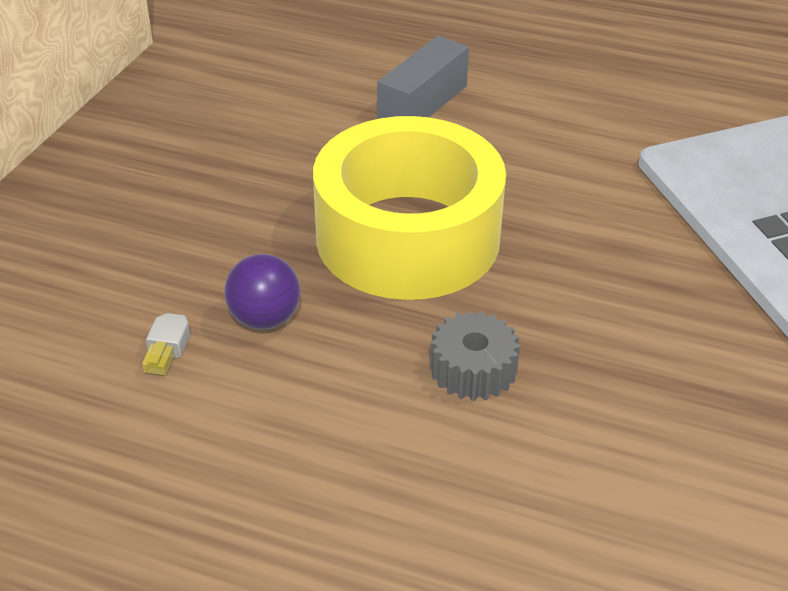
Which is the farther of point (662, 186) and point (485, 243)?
point (662, 186)

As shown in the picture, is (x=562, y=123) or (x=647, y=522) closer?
(x=647, y=522)

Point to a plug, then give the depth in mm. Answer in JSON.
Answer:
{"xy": [165, 342], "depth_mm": 598}

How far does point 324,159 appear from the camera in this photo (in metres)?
0.65

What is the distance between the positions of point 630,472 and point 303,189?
10.80 inches

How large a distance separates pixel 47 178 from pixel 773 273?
433 millimetres

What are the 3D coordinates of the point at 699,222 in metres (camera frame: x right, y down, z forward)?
(0.177, -0.042, 0.676)

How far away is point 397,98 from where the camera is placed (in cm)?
74.2

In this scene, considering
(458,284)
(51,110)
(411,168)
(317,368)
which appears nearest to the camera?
(317,368)

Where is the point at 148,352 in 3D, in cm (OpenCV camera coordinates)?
(-12.5, 2.9, 59.6)

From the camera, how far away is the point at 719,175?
2.315 feet

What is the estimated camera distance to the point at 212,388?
23.24 inches

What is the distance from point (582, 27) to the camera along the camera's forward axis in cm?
85.7

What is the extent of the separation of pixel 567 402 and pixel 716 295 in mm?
121

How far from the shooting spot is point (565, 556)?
518 mm

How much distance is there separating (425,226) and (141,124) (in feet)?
0.81

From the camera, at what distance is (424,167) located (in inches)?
27.18

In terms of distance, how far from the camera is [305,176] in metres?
0.72
